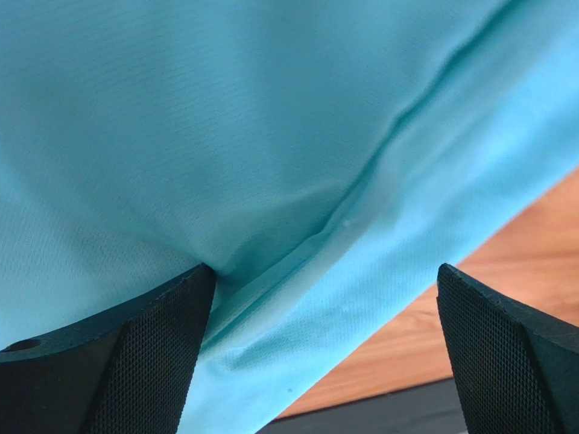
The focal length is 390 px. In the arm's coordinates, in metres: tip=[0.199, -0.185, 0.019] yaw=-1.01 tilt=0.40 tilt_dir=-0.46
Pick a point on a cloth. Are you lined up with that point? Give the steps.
Cloth: at (206, 135)
Where the gripper would land: (317, 258)
Offset right in the image ≈ -0.032 m
Offset up in the image ≈ 0.054 m
Image right, in the arm's axes = (cos(yaw), sin(yaw)) = (cos(-1.01), sin(-1.01)) = (0.532, -0.847)
Image up, in the arm's axes = (-sin(yaw), cos(yaw)) = (0.847, 0.532)
Move = offset right * image right + offset up * image up = -0.032 * (0.532, -0.847) + 0.054 * (0.847, 0.532) = (0.029, 0.056) m
Target = tip + move = (0.199, -0.185) + (0.029, 0.056) = (0.228, -0.129) m
Distance to move = sqrt(0.029^2 + 0.056^2) = 0.063 m
Lined up (within 0.02 m)? 0.063 >= 0.02, so no
